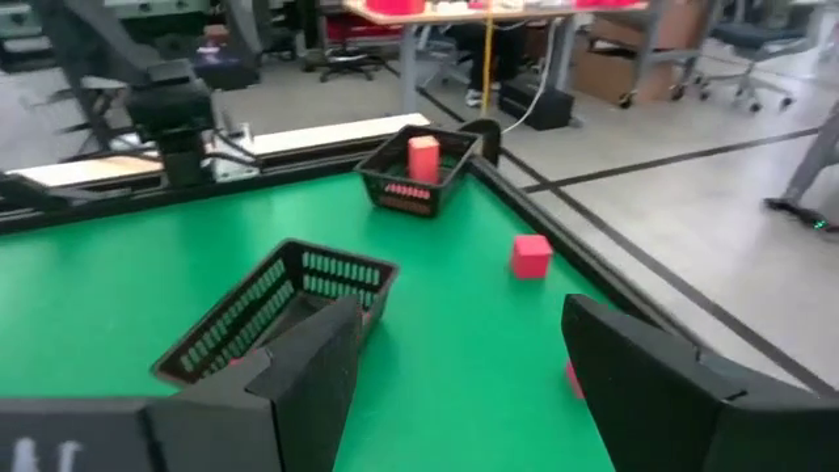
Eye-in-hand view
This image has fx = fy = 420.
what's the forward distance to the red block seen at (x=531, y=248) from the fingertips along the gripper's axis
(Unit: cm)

28.4

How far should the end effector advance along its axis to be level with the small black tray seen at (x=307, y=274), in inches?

9.9

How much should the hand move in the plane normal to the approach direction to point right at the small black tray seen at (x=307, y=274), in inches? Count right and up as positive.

(-4.5, -4.3)

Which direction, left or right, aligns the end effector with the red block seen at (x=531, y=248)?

right

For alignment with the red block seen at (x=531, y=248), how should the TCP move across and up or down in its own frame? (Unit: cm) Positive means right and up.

(9.5, -9.8)

